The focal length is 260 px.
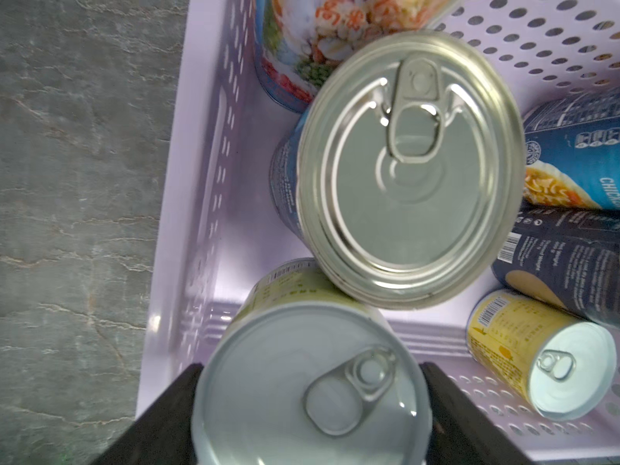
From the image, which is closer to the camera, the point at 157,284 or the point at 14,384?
the point at 157,284

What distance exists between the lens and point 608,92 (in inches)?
6.69

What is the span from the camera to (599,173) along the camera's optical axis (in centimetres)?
16.8

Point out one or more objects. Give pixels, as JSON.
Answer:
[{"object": "green-labelled can", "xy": [309, 386]}]

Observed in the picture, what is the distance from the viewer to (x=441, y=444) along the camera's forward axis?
0.248 feet

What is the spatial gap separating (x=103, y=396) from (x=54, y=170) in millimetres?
148

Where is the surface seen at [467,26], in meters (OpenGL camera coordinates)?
(0.101, 0.124, -0.167)

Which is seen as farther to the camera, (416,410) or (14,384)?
(14,384)

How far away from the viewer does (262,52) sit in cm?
12.8

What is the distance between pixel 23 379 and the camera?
0.561 feet

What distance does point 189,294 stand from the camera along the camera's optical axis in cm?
11.6

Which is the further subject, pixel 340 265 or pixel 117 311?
pixel 117 311

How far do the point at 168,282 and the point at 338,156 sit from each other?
0.077m

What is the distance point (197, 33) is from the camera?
0.295 ft

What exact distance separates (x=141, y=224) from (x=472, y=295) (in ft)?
0.909

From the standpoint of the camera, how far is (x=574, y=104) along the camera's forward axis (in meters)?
0.186

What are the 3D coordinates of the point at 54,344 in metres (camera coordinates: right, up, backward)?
(-0.170, -0.070, -0.172)

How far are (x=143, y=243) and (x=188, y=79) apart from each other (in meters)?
0.122
